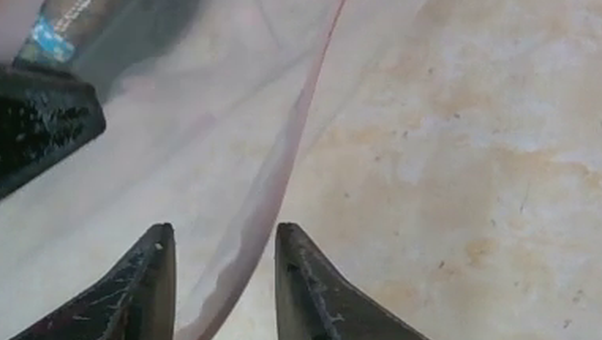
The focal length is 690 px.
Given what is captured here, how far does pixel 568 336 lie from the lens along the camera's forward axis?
0.310 meters

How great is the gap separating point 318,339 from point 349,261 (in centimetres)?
27.7

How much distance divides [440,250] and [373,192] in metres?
0.048

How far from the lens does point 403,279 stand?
0.349 meters

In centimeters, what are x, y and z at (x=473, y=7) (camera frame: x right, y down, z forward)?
(9.4, -9.0, 38.4)

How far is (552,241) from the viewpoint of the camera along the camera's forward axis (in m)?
0.326

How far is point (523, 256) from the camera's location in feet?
1.077

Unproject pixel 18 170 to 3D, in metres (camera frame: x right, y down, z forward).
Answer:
(-0.058, 0.000, 0.134)

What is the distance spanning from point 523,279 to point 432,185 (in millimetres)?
64

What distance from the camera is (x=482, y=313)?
1.076 feet

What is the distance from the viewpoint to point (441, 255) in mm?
345

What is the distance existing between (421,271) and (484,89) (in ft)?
0.330

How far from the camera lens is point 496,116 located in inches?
14.05

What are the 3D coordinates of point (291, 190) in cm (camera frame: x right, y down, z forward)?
(-0.6, 1.2, 39.3)

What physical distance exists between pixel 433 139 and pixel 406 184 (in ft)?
0.090

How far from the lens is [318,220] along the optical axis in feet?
1.247

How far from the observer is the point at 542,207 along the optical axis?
33.2 centimetres

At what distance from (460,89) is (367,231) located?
0.297 feet
